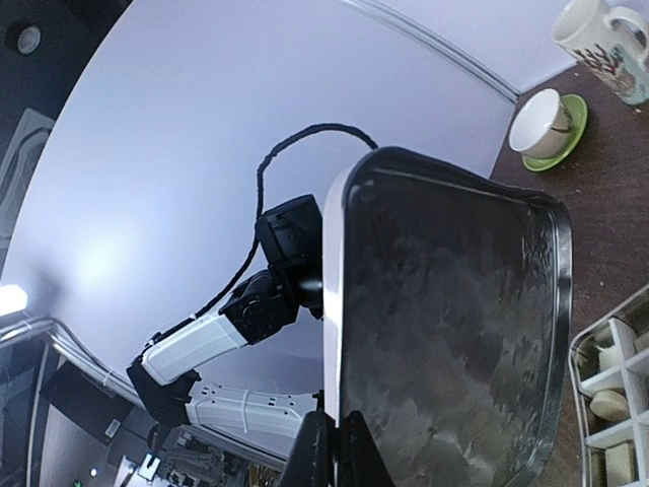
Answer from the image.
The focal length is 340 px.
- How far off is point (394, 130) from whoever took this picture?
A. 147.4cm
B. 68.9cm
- B
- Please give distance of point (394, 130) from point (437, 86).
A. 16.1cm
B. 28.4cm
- A
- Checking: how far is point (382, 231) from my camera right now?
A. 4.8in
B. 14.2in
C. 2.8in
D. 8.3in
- A
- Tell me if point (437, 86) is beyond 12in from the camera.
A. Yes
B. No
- A
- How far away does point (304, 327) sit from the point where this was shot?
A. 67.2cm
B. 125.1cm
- A
